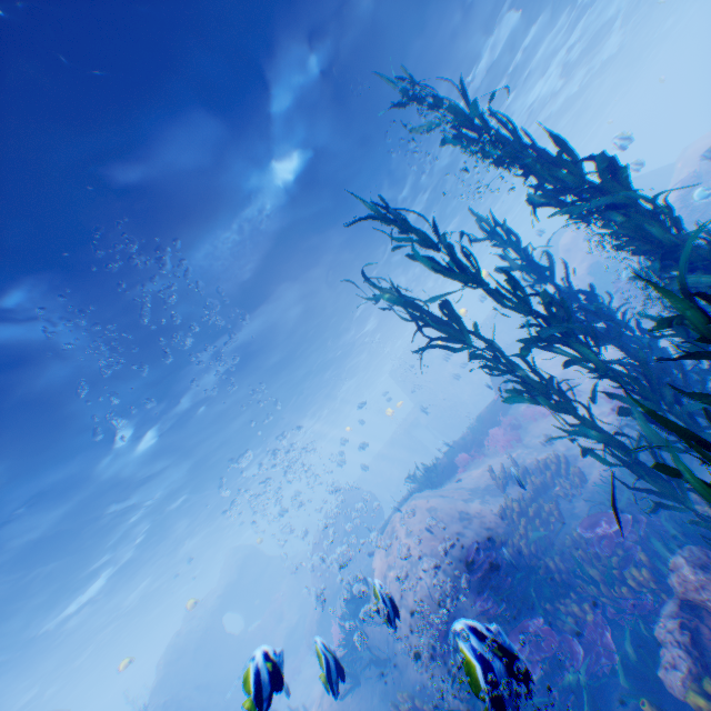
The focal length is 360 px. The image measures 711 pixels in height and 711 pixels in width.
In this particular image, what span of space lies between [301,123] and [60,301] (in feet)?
23.2

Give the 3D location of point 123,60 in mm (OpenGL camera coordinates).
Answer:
(-3652, 4651, -5605)

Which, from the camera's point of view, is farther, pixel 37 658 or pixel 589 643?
pixel 37 658

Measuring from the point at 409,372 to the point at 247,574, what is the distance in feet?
85.3

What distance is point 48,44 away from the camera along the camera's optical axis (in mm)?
4875

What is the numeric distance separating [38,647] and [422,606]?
23.9 metres

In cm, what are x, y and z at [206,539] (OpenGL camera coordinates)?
(-1499, -1844, -3566)

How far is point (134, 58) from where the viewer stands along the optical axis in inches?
224

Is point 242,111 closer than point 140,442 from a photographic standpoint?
Yes

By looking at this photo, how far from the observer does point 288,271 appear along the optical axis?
13.6 meters

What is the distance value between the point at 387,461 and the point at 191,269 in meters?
34.3

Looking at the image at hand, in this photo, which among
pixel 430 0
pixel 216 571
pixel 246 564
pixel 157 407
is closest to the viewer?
pixel 430 0

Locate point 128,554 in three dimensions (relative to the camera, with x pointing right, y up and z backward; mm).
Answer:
(-13520, -11867, -21156)

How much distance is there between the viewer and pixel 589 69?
27375mm

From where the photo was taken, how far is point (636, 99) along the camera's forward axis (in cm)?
6806

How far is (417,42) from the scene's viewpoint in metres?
10.5

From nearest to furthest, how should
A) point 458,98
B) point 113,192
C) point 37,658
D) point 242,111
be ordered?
point 113,192
point 242,111
point 458,98
point 37,658

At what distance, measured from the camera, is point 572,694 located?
646 centimetres

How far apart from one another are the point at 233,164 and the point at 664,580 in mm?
12683

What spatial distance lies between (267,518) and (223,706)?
4579 centimetres

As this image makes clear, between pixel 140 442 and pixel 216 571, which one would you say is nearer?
pixel 140 442

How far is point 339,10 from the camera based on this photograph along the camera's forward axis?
25.9 ft

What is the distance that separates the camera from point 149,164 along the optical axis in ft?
22.9
